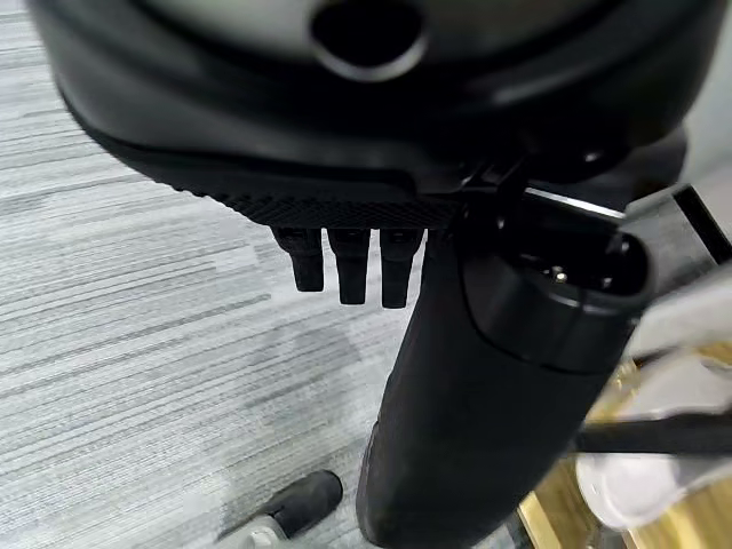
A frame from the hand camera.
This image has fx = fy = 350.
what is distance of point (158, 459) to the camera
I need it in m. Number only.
0.481
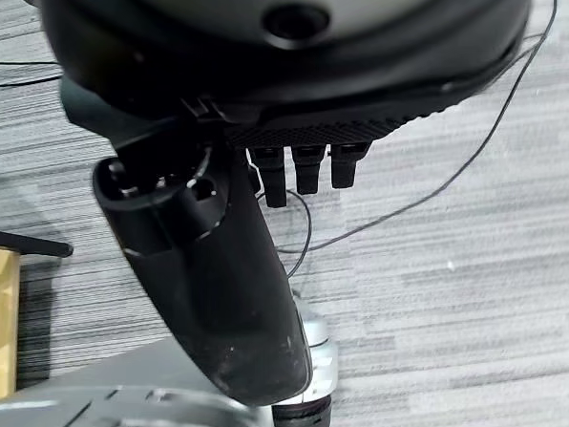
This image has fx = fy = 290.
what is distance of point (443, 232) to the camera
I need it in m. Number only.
0.569
